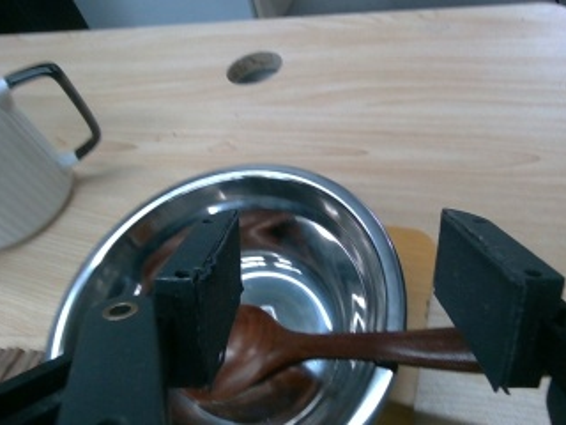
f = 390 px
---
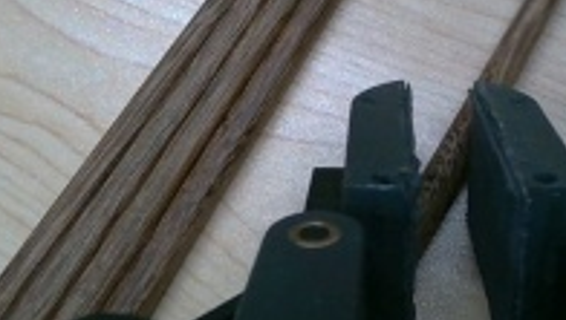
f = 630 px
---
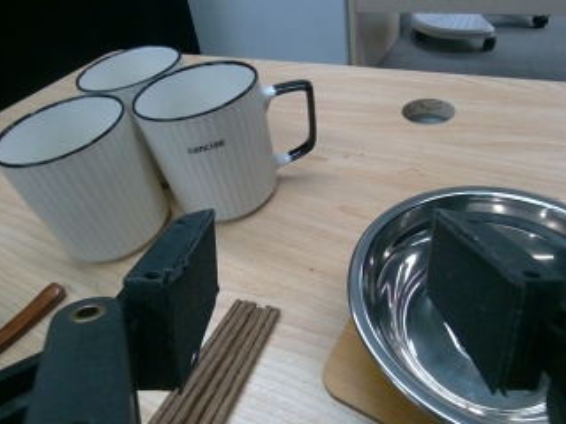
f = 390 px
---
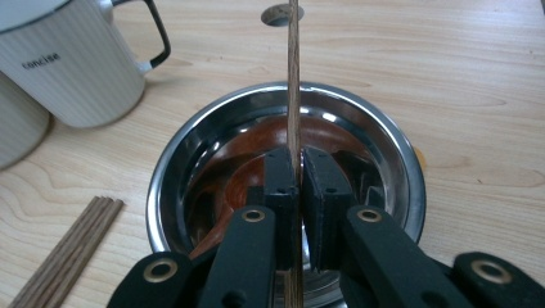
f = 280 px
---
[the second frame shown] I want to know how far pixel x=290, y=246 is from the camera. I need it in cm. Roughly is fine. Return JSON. {"value_cm": 7}
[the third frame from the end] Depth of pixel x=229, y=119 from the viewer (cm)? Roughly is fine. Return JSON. {"value_cm": 12}
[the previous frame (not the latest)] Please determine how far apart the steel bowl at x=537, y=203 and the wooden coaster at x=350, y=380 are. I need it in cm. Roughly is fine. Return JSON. {"value_cm": 14}
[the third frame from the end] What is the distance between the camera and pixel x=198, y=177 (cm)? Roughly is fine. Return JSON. {"value_cm": 12}
